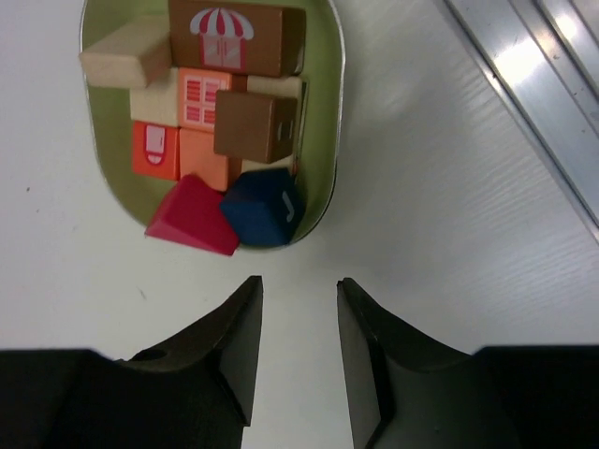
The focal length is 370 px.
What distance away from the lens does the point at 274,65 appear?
0.549 ft

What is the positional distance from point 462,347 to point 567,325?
0.182 feet

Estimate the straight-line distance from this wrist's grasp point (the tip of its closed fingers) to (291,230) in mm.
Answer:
47

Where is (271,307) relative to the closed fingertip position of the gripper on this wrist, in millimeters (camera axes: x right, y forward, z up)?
(-21, 104, -32)

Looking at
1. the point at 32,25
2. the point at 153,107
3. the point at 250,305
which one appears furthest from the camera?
the point at 32,25

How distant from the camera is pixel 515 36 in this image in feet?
0.56

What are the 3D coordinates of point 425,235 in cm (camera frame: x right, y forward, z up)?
(6.6, 20.4, -0.3)

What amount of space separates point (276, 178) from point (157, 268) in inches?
5.54

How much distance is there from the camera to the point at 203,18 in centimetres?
16.8

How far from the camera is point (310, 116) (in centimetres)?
19.7

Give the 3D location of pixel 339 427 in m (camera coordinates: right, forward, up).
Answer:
(0.024, 0.269, -0.146)

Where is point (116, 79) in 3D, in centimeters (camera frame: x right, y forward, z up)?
(-8.6, 16.4, 6.7)

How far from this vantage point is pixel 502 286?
0.20 m

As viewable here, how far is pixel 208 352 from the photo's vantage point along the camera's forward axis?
74 millimetres

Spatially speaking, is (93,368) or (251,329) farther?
(251,329)

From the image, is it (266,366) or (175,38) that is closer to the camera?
(175,38)

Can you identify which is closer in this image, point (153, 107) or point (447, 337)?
point (153, 107)

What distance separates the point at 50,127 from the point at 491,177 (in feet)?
0.96

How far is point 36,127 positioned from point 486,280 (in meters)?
0.32

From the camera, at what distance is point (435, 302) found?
8.46 inches

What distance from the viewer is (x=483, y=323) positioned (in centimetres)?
21.0

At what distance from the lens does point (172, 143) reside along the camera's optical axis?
19.8 cm

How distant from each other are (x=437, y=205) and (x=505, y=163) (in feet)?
0.12

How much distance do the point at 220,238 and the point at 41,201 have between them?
0.20 meters

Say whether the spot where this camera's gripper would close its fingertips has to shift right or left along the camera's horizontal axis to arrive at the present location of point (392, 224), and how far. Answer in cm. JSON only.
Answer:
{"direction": "right", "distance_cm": 5.1}

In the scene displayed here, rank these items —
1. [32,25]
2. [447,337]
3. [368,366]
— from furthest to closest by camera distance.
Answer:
[32,25], [447,337], [368,366]

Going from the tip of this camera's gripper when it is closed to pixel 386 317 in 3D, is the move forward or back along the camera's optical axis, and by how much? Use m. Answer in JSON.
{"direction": "back", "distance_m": 0.051}
